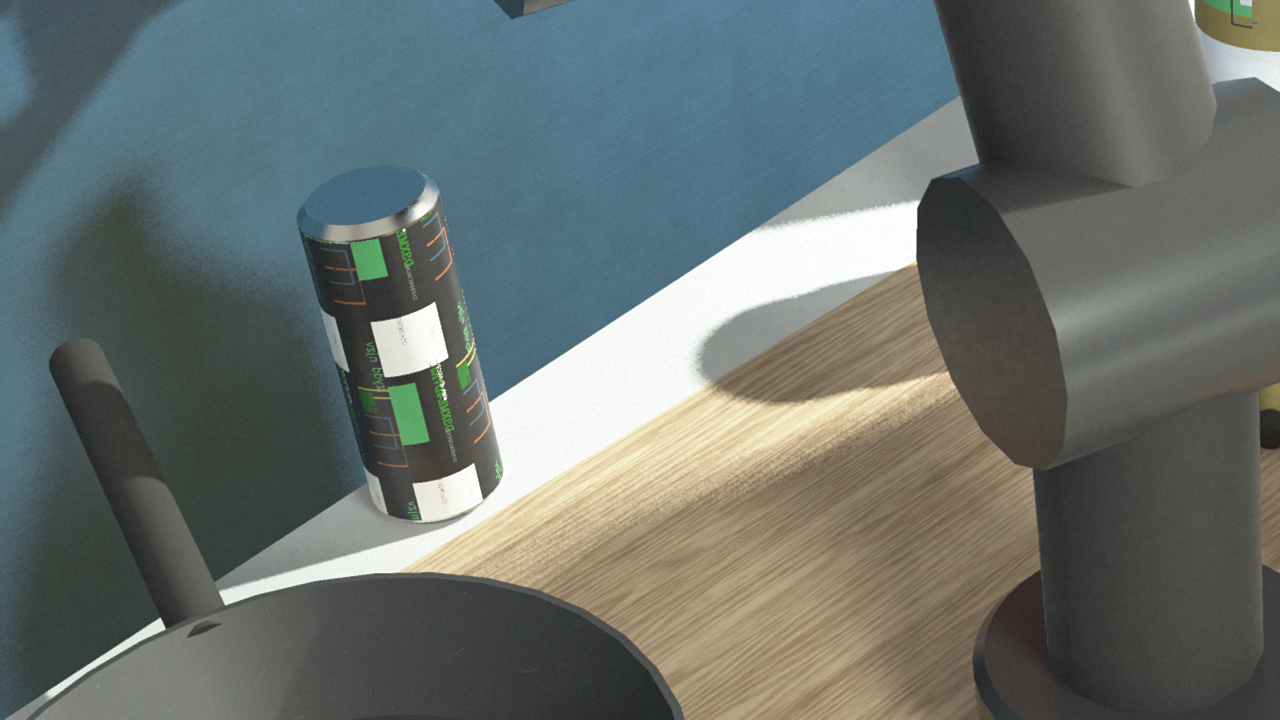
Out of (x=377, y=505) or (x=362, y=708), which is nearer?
(x=362, y=708)

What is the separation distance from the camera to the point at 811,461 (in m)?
0.880

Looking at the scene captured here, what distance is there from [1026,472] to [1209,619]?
0.192 meters

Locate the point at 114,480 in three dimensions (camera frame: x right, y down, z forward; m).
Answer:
(-0.193, 0.044, 0.840)

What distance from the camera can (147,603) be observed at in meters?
1.186

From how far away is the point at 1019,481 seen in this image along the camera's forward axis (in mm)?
848

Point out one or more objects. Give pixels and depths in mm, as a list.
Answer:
- can (402, 342): 837 mm

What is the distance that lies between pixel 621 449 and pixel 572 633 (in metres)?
0.165

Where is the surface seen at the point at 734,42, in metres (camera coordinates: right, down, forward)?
(0.057, -0.192, 1.379)

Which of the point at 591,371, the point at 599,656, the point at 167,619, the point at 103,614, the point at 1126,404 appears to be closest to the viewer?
the point at 1126,404

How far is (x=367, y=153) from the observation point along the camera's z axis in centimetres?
120.3

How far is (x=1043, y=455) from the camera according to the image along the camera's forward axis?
620mm

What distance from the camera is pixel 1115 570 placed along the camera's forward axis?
0.656 meters

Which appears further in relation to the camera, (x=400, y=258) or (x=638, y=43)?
(x=638, y=43)

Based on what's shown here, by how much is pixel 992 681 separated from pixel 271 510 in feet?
1.988

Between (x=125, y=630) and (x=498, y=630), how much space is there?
0.467 meters

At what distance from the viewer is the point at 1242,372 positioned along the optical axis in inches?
24.22

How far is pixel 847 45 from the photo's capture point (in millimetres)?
1455
